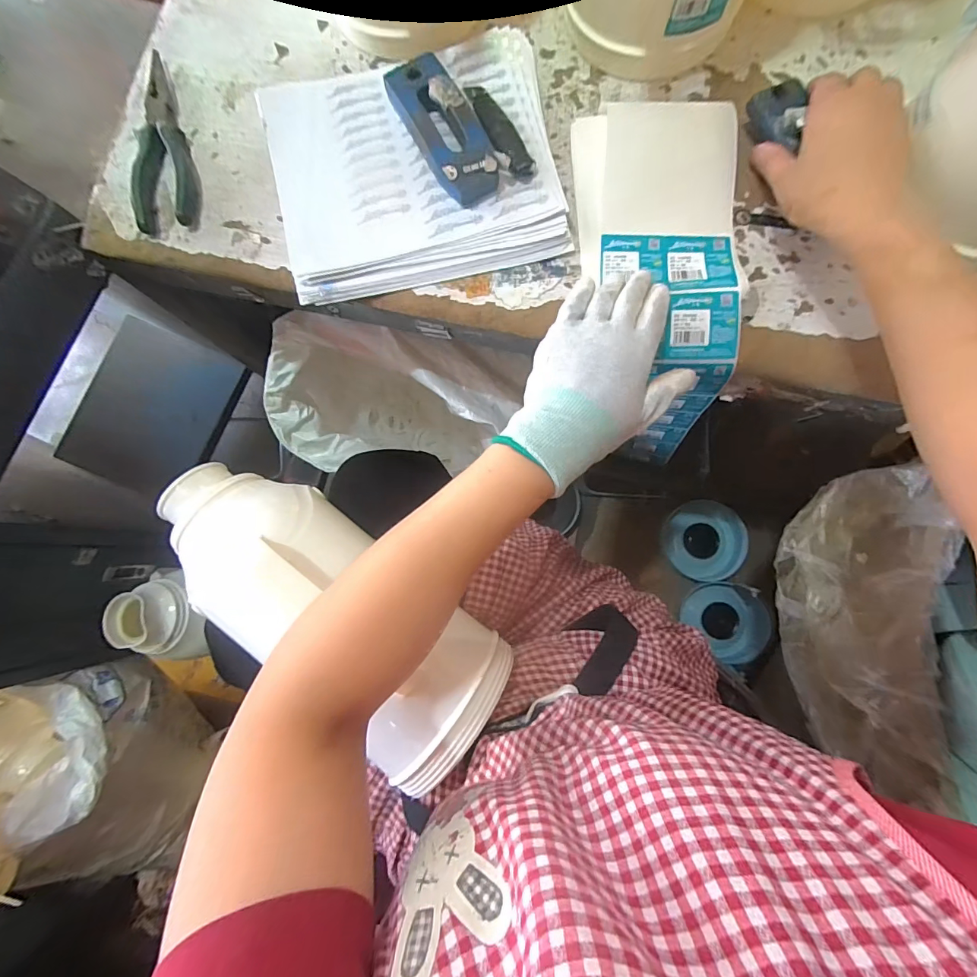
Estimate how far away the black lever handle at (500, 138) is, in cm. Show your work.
Edges: (474, 86), (526, 179)
True size parallel to the image plane ≈ 9.4 cm
Apparent size = √((526 − 474)² + (179 − 86)²) = 107 px
Focal length ≈ 430 px
Depth = focal length × true size / apparent size = 430 × 9.4 / 107 = 37.8 cm
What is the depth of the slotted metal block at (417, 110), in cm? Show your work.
Edges: (405, 63), (487, 198)
True size parallel to the image plane ≈ 13.7 cm
Apparent size = √((487 − 405)² + (198 − 63)²) = 158 px
Depth = focal length × true size / apparent size = 430 × 13.7 / 158 = 37.3 cm
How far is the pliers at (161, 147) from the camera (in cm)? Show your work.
Edges: (155, 49), (154, 238)
True size parallel to the image plane ≈ 17.8 cm
Apparent size = √((155 − 154)² + (238 − 49)²) = 189 px
Depth = focal length × true size / apparent size = 430 × 17.8 / 189 = 40.5 cm
